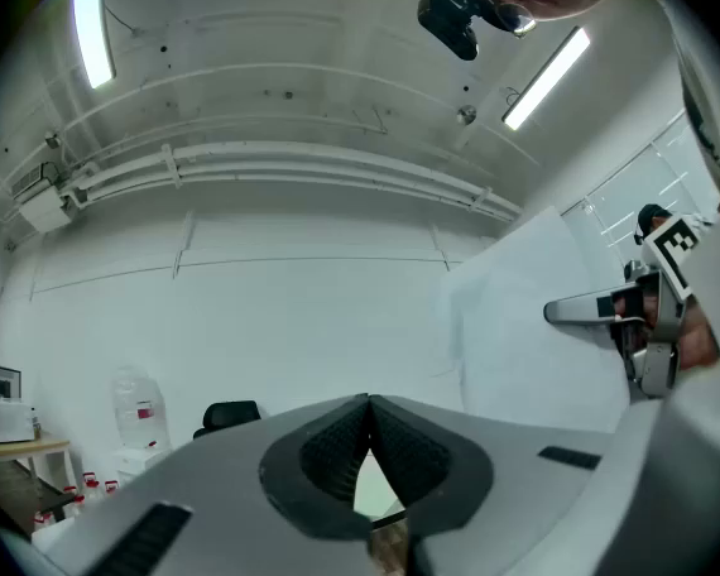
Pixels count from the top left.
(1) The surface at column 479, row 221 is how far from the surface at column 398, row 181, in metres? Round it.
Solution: ~1.88 metres.
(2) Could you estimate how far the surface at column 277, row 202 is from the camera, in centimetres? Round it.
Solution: ~177 centimetres.
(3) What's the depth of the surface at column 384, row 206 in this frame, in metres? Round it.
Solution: ~2.16 metres.
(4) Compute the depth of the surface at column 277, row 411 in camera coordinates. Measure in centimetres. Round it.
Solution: ~105 centimetres.
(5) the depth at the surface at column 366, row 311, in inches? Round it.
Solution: ~60 inches.
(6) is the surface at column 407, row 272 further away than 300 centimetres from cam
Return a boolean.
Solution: False
